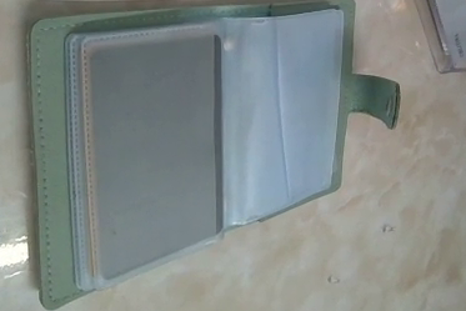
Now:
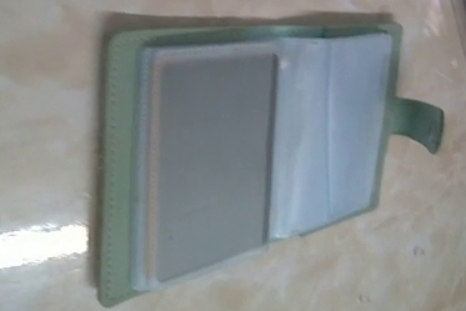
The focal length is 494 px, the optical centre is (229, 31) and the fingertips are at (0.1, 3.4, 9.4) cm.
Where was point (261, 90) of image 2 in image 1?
[204, 74]
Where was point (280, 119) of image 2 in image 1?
[227, 103]
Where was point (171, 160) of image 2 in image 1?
[110, 152]
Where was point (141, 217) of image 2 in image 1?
[81, 214]
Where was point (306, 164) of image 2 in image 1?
[260, 148]
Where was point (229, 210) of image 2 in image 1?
[178, 200]
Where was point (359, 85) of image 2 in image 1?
[311, 63]
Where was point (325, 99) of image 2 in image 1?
[275, 80]
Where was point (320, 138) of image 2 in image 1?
[273, 120]
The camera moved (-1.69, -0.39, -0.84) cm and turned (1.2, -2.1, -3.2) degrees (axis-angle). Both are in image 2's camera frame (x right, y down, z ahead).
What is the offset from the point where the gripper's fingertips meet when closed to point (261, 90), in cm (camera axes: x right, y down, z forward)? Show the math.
Same point in image 1: (204, 74)
Lens distortion: small
Corrected for the turn = (204, 74) rotated by (-1.2, 2.1, 3.2) degrees = (219, 83)
Parallax in x = 219 − 261 = -42 px
Pixels from centre = 219 − 229 = -10 px
Depth = (focal length × move right − pixels from centre × move ahead) ÷ parallax = (494 × (-1.69) − (-10) × (-0.84)) ÷ (-42) = (-834.86 − 8.4) ÷ (-42) = -843.26 ÷ (-42) = 20.1 cm
Right of the camera = (x − centre x) × depth ÷ focal length = (261 − 229) × 20.1 ÷ 494 = 1.3 cm
Down from the camera = (y − centre y) × depth ÷ focal length = (90 − 31) × 20.1 ÷ 494 = 2.4 cm
Offset = (right, down, depth) − fingertips = (1.3, 2.4, 20.1) − (0.1, 3.4, 9.4) = (1.2, -1.0, 10.7) cm
If I closed now, would that point be between the fingertips? no
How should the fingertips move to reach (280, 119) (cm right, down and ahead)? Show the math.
Same point in image 1: (227, 103)
Lens distortion: small
Corrected for the turn = (227, 103) rotated by (-1.2, 2.1, 3.2) degrees = (241, 114)
Parallax in x = 241 − 280 = -39 px
Pixels from centre = 241 − 229 = 12 px
Depth = (focal length × move right − pixels from centre × move ahead) ÷ parallax = (494 × (-1.69) − 12 × (-0.84)) ÷ (-39) = (-834.86 − (-10.08)) ÷ (-39) = -824.78 ÷ (-39) = 21.1 cm
Right of the camera = (x − centre x) × depth ÷ focal length = (280 − 229) × 21.1 ÷ 494 = 2.2 cm
Down from the camera = (y − centre y) × depth ÷ focal length = (119 − 31) × 21.1 ÷ 494 = 3.8 cm
Offset = (right, down, depth) − fingertips = (2.2, 3.8, 21.1) − (0.1, 3.4, 9.4) = (2.1, 0.4, 11.7) cm
If I closed now, would that point be between the fingertips? no
